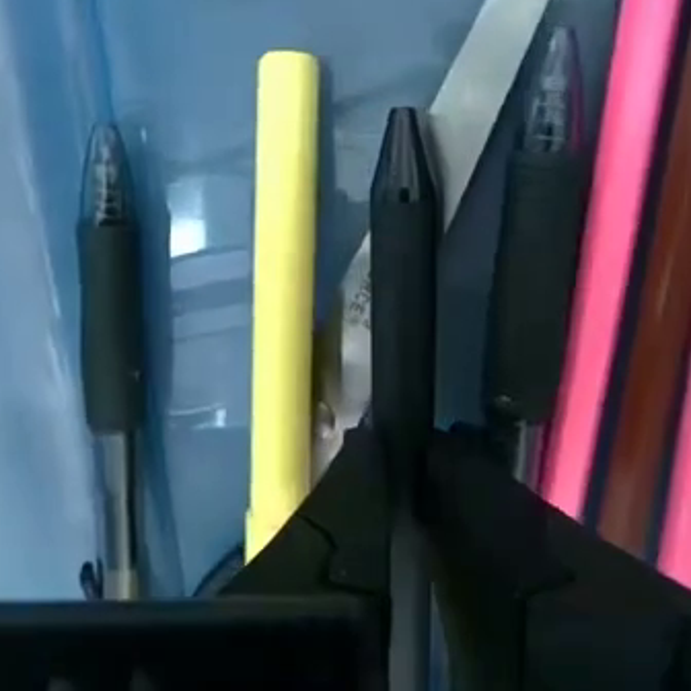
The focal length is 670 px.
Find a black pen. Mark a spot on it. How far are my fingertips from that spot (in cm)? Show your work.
Where the fingertips would meet: pixel (396, 451), depth ≈ 11.0 cm
Black pen: pixel (537, 256), depth ≈ 9.3 cm
Ahead = object depth - fingertip depth = 9.3 - 11.0 = -1.7 cm
Right of the fingertips ≈ 1.8 cm
Down from the fingertips ≈ -3.0 cm
Distance = √(ahead² + right² + down²) = √((-1.7)² + 1.8² + (-3.0)²) = 3.9 cm
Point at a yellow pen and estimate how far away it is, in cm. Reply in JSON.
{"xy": [291, 68], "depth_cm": 9.4}
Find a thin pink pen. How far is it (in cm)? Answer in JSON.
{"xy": [628, 81], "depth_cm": 8.5}
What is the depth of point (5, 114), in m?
0.114
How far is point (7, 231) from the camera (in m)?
0.121
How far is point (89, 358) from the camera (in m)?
0.115
